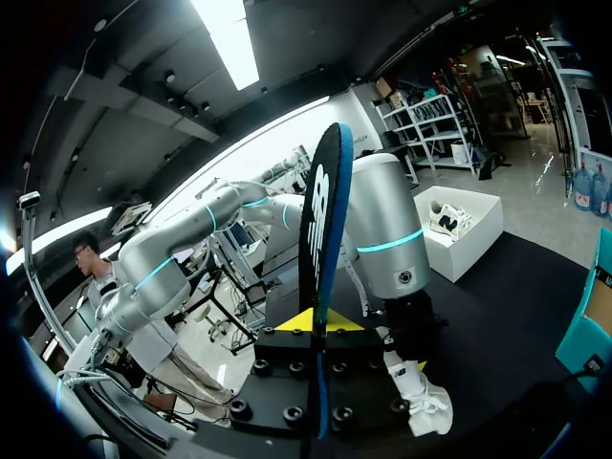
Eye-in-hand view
How far is the surface at (180, 274) from the surface at (288, 124)?
Answer:
471 centimetres
How far away from the viewer does the surface at (288, 124) sit?
Answer:
419 centimetres
What is the direct line distance between the surface at (201, 294) and the surface at (456, 103)?
Answer:
411 centimetres
Measure the surface at (219, 359) to the surface at (287, 167), straight line.
Answer:
223 centimetres
From where this photo was taken, how far away is the surface at (287, 167)?
Answer:
156 centimetres
Tell me how far into the scene the surface at (201, 294) sits, measured from the camera.
Answer:
168 centimetres
How much larger is the depth of the surface at (398, 95) than that of the surface at (219, 359)?
Answer:
129 centimetres
Estimate depth: the surface at (180, 274).
Answer:
36 centimetres
